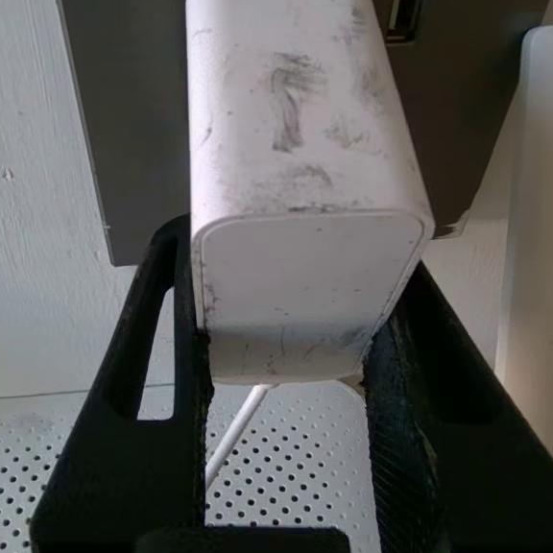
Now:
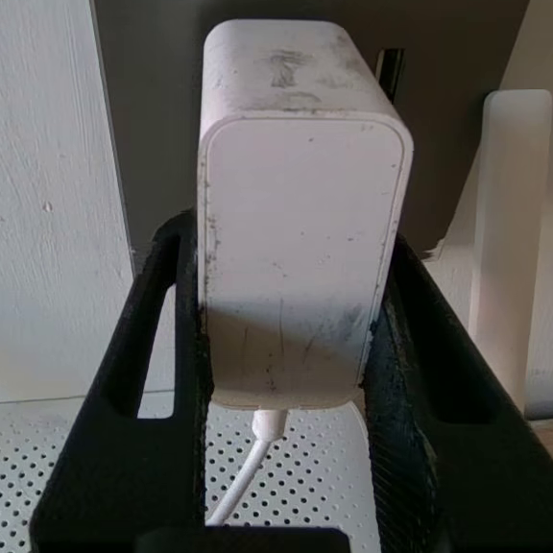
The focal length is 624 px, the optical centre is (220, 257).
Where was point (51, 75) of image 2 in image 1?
[1, 10]
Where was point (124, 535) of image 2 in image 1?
on the gripper
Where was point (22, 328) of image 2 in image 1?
out of view
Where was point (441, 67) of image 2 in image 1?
out of view
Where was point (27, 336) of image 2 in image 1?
out of view
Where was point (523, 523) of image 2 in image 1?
on the gripper
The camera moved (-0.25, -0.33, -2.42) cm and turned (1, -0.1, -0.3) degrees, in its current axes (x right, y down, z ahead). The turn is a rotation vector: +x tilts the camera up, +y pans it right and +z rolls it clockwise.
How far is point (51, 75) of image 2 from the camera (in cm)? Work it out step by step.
Same point in image 1: (1, 10)
Lens distortion: small
Without the rotation = (1, 10) rotated by (-1, 0.1, 0.3) degrees = (5, 22)
Disparity in y = 22 − 75 = -53 px
Pixels from centre = 22 − 257 = -235 px
Depth = (focal length × move down − pixels from centre × move ahead) ÷ disparity = (624 × (-0.33) − (-235) × (-2.42)) ÷ (-53) = (-205.92 − 568.7) ÷ (-53) = -774.62 ÷ (-53) = 14.6 cm
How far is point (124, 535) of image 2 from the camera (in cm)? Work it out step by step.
Same point in image 1: it moves with the camera, so can't triangulate
Estimated depth ≈ 6.7 cm
